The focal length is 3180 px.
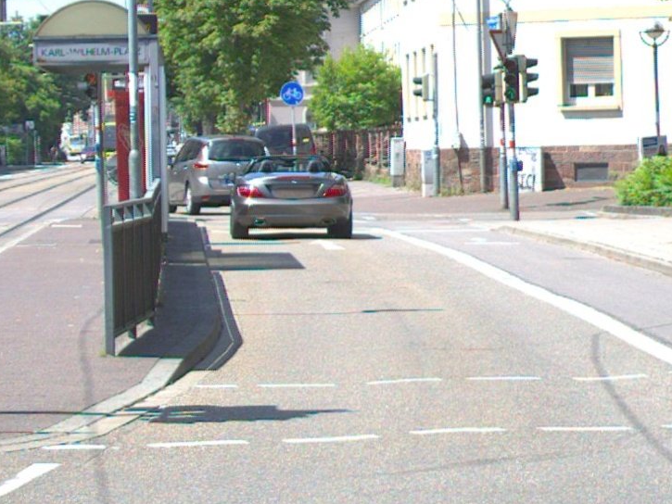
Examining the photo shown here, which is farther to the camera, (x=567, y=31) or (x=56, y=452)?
(x=567, y=31)

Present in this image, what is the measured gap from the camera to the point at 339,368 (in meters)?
21.6

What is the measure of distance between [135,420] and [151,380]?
8.43ft

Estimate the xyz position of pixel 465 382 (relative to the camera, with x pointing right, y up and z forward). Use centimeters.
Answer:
(82, -82, 2010)

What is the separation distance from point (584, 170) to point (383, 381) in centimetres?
5139

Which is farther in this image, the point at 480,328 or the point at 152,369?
the point at 480,328

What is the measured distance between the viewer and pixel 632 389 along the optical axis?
20.0 metres

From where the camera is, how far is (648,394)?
19.5 m

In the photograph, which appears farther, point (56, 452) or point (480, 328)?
point (480, 328)

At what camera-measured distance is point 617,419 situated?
1763 centimetres

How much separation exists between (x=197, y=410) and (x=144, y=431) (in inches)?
67.8

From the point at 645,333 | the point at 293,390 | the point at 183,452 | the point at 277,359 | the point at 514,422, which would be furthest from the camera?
the point at 645,333

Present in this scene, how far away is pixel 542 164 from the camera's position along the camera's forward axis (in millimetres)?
58628

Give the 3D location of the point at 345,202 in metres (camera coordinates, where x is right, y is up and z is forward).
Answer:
(0.14, 0.73, 47.38)

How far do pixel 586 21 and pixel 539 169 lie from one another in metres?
13.2

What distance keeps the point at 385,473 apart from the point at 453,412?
11.2ft

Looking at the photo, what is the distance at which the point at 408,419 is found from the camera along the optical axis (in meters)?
17.5

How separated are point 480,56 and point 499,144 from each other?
2065 millimetres

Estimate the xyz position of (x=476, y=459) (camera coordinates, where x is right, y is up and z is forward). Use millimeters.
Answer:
(671, -978, 15096)

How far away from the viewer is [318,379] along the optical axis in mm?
20713

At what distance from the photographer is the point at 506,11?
71899 mm

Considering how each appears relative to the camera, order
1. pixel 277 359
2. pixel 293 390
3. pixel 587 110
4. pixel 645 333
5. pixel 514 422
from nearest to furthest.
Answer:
pixel 514 422 → pixel 293 390 → pixel 277 359 → pixel 645 333 → pixel 587 110

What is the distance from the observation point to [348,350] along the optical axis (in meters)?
23.2
